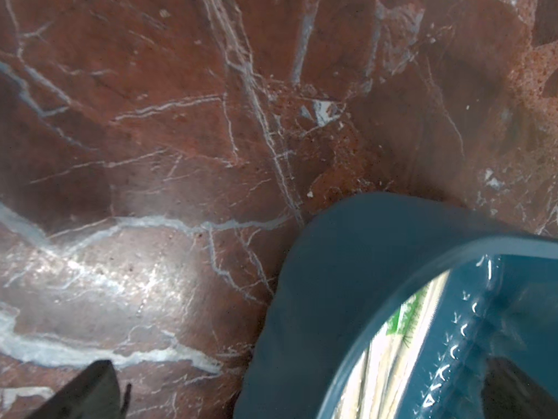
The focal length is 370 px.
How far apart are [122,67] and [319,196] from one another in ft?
0.285

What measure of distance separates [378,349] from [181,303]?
10.7 centimetres

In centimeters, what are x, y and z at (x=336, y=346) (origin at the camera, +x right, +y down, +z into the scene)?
(1.8, 3.7, 11.4)

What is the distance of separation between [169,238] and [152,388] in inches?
2.56

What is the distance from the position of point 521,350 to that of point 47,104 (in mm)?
249

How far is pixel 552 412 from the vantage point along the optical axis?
74 mm

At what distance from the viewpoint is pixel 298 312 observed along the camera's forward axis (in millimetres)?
140

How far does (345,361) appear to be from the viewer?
109 mm

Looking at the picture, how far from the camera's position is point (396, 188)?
0.564 ft

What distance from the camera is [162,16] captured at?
0.360 ft

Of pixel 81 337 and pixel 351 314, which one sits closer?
pixel 351 314

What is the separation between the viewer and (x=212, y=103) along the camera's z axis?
0.412 ft

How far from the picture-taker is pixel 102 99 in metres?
0.114

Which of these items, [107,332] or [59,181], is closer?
[59,181]

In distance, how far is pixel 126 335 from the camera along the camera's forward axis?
15.0 cm

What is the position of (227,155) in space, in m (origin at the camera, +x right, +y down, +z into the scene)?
(-0.019, -0.019, 0.135)

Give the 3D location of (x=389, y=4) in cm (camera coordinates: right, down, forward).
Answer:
(4.3, -7.4, 13.4)

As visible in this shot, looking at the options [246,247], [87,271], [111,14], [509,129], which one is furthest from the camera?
[509,129]

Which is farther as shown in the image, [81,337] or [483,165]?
[483,165]

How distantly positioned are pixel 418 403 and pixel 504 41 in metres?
0.201

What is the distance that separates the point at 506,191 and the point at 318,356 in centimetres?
15.1

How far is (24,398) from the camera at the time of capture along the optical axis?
0.145m

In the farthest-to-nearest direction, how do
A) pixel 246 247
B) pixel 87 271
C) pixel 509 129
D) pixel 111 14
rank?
pixel 509 129 → pixel 246 247 → pixel 87 271 → pixel 111 14
